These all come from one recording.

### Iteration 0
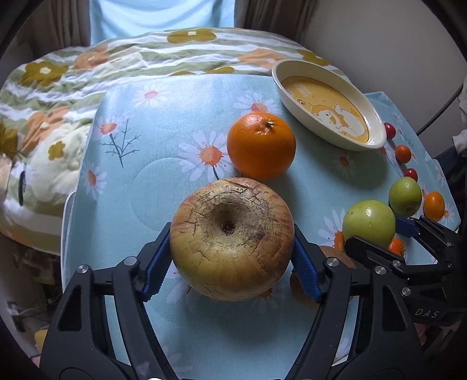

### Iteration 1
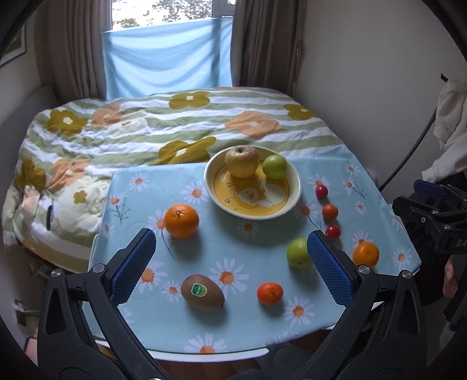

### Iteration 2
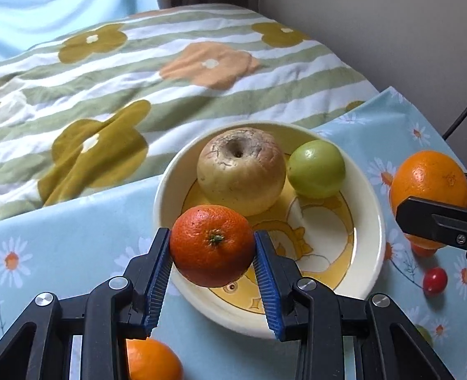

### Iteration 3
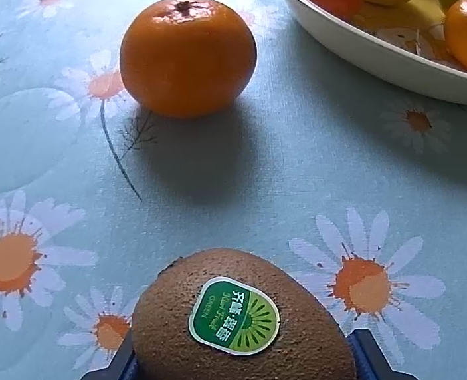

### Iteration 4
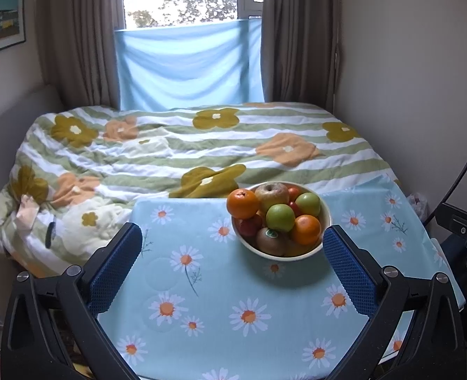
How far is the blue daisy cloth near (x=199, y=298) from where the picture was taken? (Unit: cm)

32.6 centimetres.

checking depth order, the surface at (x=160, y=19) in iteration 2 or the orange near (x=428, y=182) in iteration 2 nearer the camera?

The orange near (x=428, y=182) in iteration 2.

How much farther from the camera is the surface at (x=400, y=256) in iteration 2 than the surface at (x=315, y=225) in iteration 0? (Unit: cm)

7.4 centimetres.

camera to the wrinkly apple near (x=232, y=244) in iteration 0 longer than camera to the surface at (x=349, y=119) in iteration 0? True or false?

False.

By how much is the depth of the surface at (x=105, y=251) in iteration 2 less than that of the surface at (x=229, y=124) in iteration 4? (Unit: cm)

92.0 centimetres.

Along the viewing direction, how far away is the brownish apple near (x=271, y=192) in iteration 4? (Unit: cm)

40.7 centimetres.

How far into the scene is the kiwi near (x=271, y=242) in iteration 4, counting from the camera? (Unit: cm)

35.7 centimetres.

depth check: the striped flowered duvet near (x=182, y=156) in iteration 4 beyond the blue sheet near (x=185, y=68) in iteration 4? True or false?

False.

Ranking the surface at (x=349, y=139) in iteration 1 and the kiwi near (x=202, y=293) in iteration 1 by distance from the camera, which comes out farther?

The surface at (x=349, y=139) in iteration 1.

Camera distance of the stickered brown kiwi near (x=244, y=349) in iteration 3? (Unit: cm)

8.6 centimetres.

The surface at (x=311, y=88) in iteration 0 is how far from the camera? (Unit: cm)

25.2 centimetres.

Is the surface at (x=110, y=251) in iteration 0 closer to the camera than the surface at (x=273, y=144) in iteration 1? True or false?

True.

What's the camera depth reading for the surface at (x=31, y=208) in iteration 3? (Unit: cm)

15.3 centimetres.

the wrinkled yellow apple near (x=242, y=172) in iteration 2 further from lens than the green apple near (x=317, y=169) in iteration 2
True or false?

False.

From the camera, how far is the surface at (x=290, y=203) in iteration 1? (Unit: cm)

32.6 centimetres.

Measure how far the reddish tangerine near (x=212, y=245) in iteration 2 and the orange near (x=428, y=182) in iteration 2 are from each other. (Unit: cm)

11.1 centimetres.

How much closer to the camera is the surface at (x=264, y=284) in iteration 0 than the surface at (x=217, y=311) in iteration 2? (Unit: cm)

8.4 centimetres.

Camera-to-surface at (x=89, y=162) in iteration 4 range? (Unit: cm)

90.2 centimetres.

